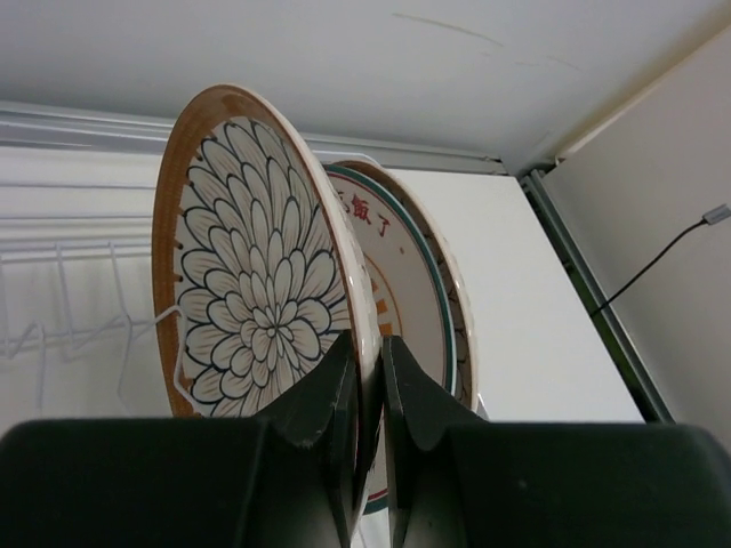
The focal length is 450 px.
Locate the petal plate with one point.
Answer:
(263,297)

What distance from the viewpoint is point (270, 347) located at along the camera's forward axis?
0.195m

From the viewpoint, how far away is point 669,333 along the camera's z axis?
2.499 ft

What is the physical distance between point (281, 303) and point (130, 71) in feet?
1.096

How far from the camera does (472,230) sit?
592 mm

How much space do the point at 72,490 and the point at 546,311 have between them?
2.035 feet

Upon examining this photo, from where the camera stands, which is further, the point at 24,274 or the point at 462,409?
the point at 24,274

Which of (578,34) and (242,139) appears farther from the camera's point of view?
(578,34)

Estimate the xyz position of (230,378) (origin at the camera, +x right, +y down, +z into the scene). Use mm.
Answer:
(-69, 47, 215)

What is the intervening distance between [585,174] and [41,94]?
0.825 m

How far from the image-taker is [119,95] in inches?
16.08

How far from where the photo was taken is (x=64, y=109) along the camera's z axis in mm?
381

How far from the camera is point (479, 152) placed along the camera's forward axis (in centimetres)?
74.5

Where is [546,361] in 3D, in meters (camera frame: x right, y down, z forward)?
(0.212, 0.100, 0.549)

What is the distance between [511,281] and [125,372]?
45.2 centimetres

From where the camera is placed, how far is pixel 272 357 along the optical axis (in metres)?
0.195

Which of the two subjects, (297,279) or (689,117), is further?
(689,117)

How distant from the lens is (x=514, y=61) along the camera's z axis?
0.581m
